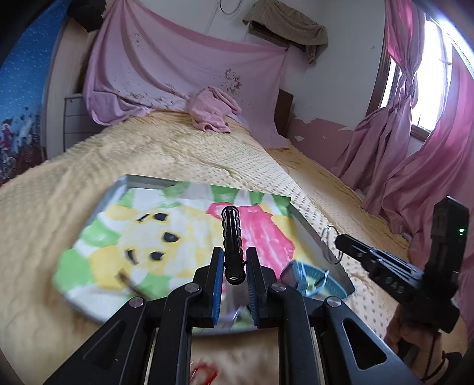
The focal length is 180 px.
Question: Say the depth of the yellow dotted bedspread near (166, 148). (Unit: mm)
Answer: 527 mm.

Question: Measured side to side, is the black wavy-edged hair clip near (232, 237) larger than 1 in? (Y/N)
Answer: N.

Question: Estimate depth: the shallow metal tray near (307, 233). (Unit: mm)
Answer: 333 mm.

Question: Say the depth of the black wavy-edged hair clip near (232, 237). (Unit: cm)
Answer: 12.8 cm.

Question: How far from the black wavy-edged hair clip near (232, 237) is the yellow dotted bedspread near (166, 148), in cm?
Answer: 49.6 cm.

